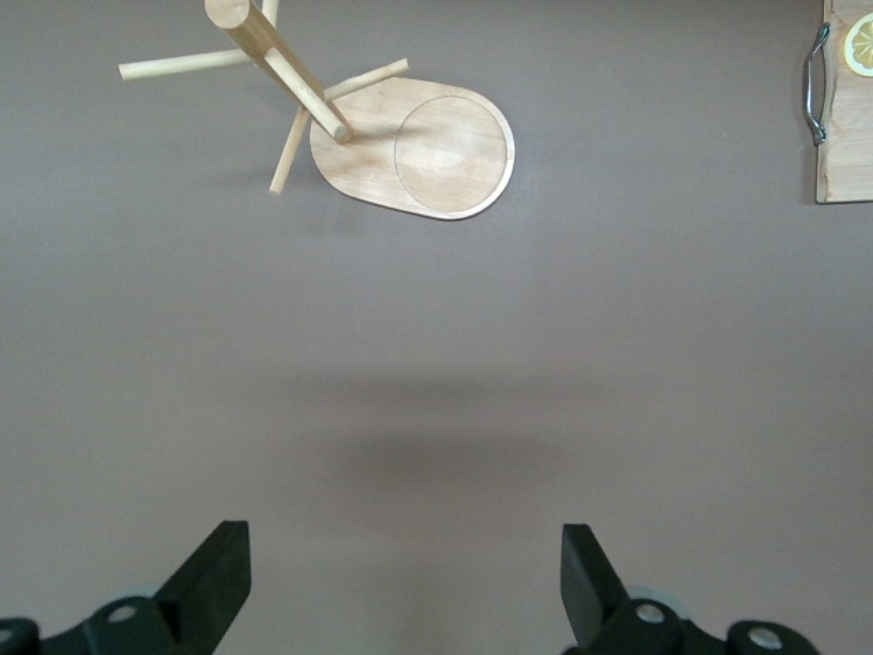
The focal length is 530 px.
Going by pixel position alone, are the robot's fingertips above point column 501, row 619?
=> Yes.
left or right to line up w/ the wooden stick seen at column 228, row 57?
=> My answer: left.
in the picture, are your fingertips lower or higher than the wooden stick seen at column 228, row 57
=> In the picture, the fingertips appear lower than the wooden stick seen at column 228, row 57.
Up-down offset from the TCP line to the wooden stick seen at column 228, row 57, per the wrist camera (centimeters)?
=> 22.3 cm up in the wrist view.
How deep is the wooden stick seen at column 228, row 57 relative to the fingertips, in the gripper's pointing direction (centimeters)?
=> It's 19.2 cm.
